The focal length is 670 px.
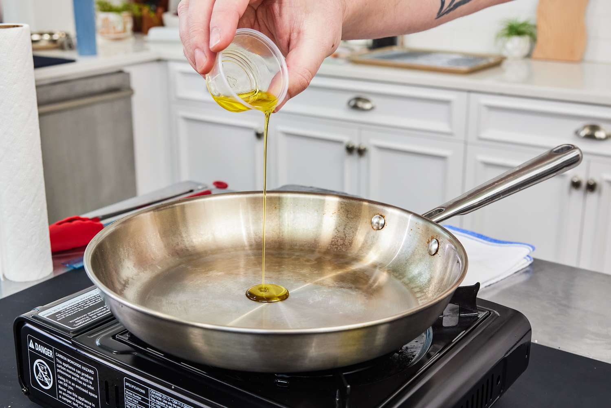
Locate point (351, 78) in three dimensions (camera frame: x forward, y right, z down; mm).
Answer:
(2229, 154, -415)

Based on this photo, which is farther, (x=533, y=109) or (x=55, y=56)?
(x=55, y=56)

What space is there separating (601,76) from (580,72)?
8cm

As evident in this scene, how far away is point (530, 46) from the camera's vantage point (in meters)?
2.47

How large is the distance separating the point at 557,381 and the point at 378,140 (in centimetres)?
157

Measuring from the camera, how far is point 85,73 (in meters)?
2.36

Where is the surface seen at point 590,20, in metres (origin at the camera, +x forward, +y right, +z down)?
(2.37, 1.01, -0.65)

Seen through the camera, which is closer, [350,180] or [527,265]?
[527,265]

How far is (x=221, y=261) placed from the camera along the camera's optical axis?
82 cm

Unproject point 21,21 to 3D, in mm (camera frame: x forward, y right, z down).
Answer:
(2756, -1169, -748)

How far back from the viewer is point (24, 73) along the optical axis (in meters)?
0.92

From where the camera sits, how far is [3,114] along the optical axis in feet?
2.96

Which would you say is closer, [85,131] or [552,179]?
[552,179]

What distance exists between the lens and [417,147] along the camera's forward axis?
2.16m

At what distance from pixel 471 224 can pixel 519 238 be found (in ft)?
0.50

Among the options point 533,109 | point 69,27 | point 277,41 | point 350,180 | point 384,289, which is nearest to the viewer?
point 384,289

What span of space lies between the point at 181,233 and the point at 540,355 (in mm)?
451

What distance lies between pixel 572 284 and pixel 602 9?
1717 mm

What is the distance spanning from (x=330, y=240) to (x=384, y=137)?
140 cm

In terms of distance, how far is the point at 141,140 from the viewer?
2719 millimetres

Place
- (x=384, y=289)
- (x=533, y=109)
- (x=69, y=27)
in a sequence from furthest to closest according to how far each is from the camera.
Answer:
1. (x=69, y=27)
2. (x=533, y=109)
3. (x=384, y=289)

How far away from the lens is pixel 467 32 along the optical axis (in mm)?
2625

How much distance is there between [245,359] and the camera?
0.52m
